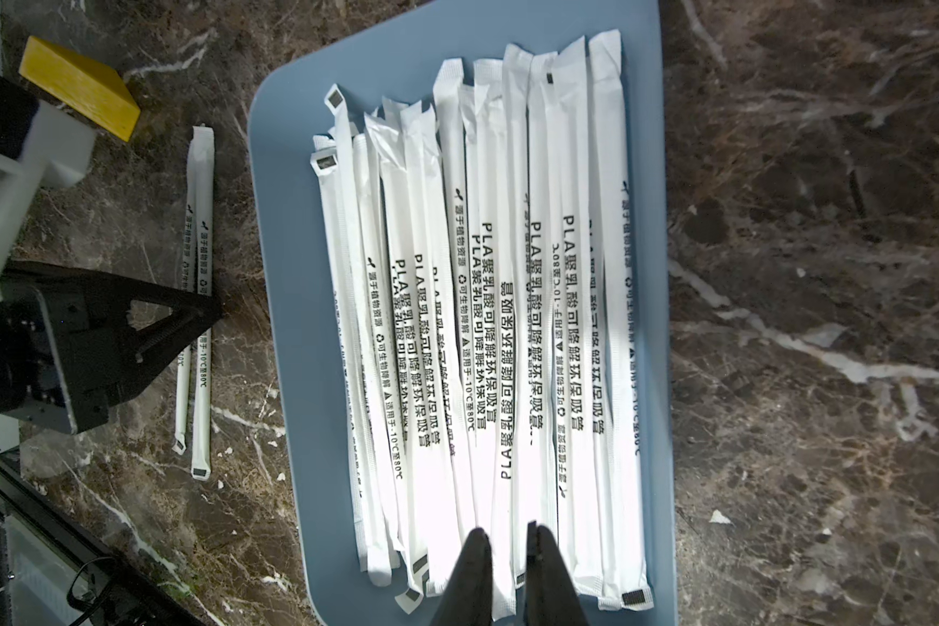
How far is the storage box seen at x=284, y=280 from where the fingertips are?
It measures 16.6 centimetres.

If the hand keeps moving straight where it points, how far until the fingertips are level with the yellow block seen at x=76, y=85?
23.1 centimetres from the fingertips.

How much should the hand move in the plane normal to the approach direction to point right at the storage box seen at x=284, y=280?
Move the gripper 11.5 centimetres to the left and 2.6 centimetres up.

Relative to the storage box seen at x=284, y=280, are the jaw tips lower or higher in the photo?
In the photo, the jaw tips appear lower than the storage box seen at x=284, y=280.

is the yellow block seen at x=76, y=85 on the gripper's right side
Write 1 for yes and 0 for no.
0

